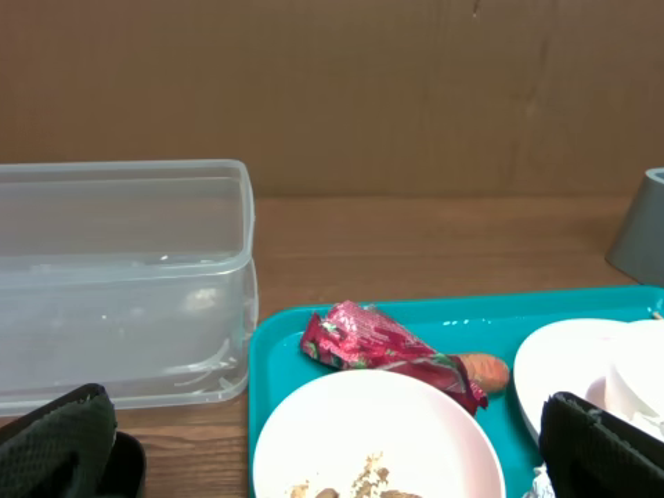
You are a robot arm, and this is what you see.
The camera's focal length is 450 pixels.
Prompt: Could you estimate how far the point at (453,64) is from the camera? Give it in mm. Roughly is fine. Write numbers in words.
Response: Five hundred fifty millimetres

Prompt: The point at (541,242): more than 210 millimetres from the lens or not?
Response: Yes

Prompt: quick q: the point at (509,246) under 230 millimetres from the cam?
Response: No

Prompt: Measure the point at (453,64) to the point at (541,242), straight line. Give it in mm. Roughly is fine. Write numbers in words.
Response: Two hundred forty-one millimetres

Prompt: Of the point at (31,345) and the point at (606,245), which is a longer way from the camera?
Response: The point at (606,245)

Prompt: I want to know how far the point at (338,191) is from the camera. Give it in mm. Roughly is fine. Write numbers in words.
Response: Six hundred seventeen millimetres

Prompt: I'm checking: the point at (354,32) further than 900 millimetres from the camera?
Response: No

